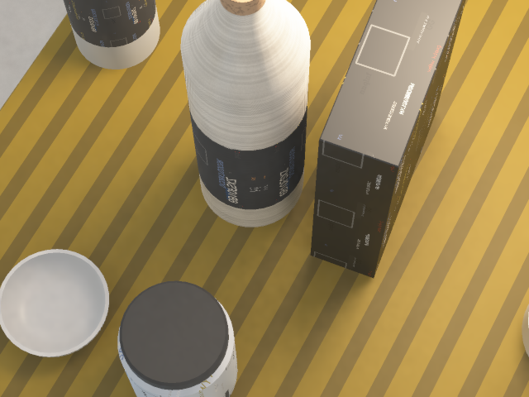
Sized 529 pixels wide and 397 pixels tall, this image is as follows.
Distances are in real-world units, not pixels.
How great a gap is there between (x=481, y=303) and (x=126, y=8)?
37.6cm

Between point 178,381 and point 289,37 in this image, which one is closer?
point 289,37

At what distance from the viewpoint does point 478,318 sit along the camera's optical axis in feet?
3.295

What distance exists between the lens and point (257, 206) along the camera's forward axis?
99.4cm

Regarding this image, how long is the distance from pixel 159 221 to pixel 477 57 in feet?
1.041

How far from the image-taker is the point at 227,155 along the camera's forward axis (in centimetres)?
90.7

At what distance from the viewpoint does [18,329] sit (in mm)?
994

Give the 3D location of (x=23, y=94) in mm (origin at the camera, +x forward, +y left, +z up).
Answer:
(1086, 211, 91)

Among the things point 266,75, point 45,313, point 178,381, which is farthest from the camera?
point 45,313

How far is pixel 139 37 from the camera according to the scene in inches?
41.73

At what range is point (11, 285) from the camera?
100.1 cm

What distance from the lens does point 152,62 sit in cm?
109.7

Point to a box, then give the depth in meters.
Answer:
(380, 128), 0.818 meters

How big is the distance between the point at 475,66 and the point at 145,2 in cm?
29.7

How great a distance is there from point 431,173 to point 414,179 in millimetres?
16

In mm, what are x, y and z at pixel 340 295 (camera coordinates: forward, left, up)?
(1013, -63, -80)

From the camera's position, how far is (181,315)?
2.916 ft

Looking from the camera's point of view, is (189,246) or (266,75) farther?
(189,246)
